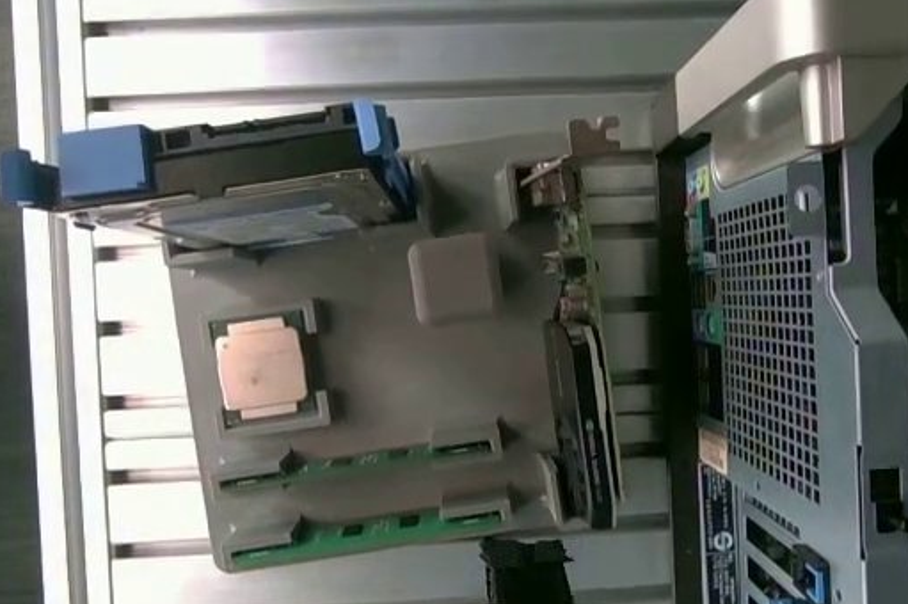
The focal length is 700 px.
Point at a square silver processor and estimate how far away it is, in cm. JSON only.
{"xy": [262, 366], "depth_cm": 35.3}
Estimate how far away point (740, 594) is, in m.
0.36
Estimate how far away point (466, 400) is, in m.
0.37
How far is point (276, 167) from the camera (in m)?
0.22
